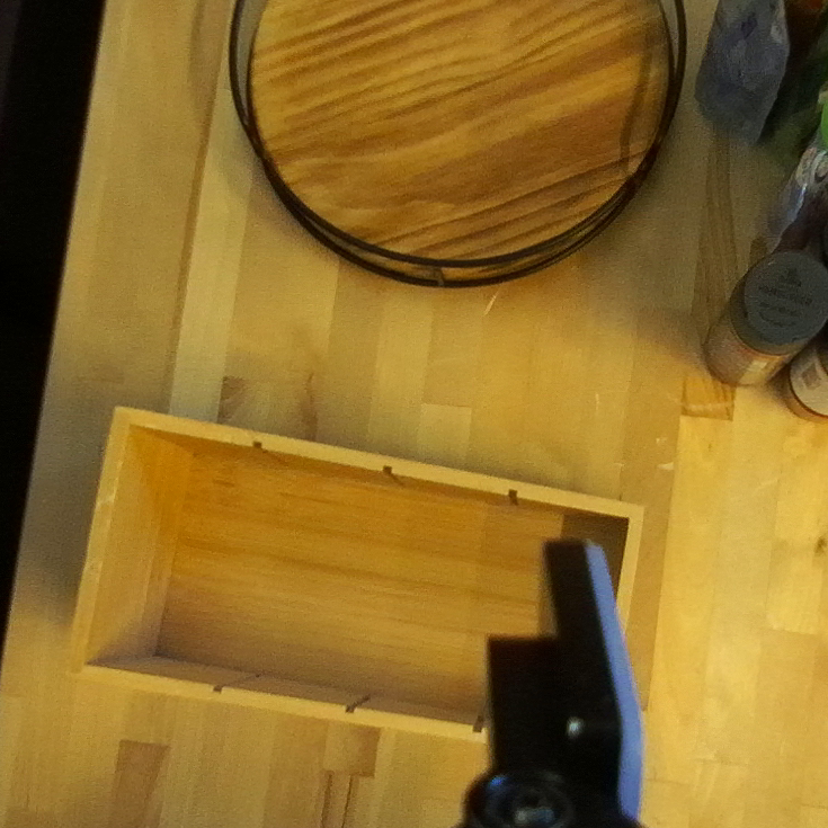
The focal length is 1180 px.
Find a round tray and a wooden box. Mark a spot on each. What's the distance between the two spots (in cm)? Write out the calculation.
Round tray: pixel (455, 38), depth: about 64.2 cm
Wooden box: pixel (312, 570), depth: about 63.9 cm
Difference in the image plane: about 29.9 cm
Depth difference = 64.2 - 63.9 = 0.3 cm
Straight-line distance = sqrt(difference in the image plane^2 + depth difference^2) = sqrt(29.9^2 + 0.3^2) = 29.9 cm
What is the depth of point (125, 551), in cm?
56.6
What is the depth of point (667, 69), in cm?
63.3
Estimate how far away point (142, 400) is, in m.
0.663
